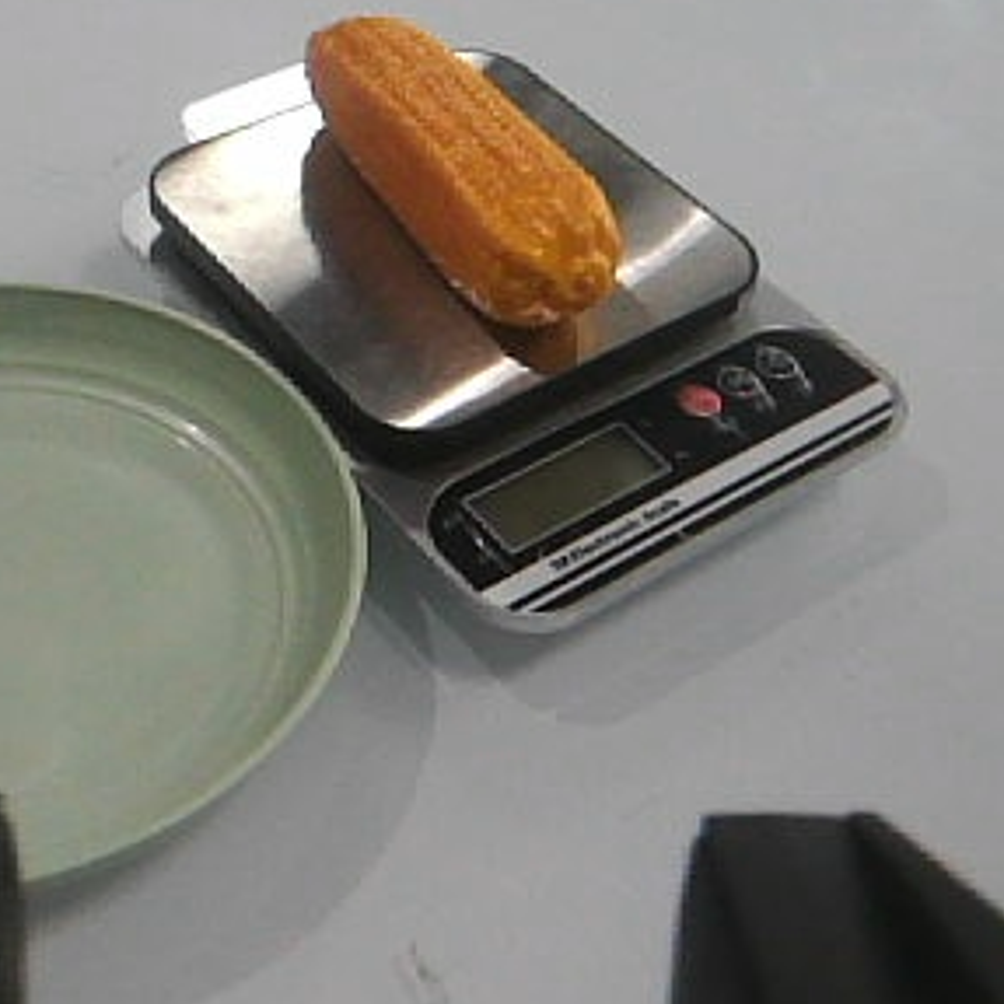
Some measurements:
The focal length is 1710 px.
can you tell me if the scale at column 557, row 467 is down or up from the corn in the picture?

down

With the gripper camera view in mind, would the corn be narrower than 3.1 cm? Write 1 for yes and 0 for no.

0

